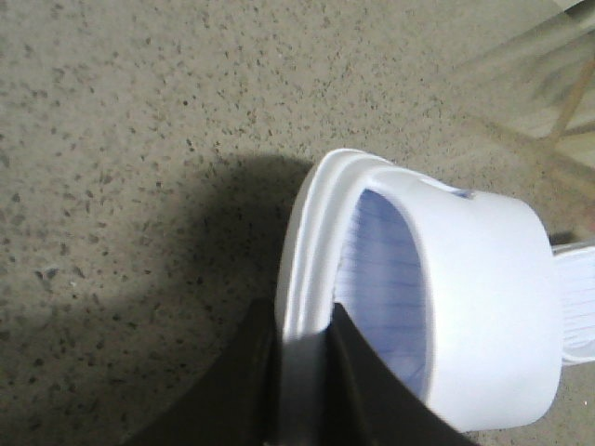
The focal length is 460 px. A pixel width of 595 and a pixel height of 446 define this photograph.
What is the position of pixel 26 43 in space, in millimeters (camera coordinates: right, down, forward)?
(-79, -47, 135)

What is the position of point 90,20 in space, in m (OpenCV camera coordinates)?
(-0.068, -0.060, 0.151)

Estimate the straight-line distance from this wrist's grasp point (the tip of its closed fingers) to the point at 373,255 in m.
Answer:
0.046

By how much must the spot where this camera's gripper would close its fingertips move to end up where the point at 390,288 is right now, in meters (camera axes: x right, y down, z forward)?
(0.030, -0.006, 0.032)

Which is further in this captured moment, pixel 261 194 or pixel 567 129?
pixel 567 129

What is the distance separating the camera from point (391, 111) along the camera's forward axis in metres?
0.270

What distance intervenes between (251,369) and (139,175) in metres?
0.090

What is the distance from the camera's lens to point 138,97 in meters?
0.156

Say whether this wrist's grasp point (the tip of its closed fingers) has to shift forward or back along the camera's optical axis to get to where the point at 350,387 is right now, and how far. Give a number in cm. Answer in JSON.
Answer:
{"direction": "back", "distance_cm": 4.0}

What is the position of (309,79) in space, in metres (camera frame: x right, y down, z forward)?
(0.005, -0.061, 0.223)

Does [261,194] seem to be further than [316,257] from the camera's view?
Yes

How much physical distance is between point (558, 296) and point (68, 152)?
0.569 feet

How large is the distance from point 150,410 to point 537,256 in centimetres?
14.3

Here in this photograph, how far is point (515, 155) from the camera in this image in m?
0.396

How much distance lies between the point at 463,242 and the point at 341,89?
119mm

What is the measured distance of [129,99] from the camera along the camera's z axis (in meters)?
0.154

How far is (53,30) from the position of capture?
141 mm

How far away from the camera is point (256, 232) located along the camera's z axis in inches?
6.94

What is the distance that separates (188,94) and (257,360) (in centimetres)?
11.6

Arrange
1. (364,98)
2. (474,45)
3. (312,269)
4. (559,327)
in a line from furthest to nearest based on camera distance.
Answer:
(474,45)
(364,98)
(559,327)
(312,269)

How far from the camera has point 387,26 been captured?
11.52 inches

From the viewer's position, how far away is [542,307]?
16.4 cm

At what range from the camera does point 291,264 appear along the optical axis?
0.104 m

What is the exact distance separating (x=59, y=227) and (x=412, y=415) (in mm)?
106

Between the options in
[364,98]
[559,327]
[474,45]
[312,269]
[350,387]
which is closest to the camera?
[350,387]

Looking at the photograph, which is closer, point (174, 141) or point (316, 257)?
point (316, 257)

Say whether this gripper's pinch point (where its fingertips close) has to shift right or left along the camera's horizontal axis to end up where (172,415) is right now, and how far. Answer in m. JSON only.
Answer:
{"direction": "left", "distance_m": 0.018}
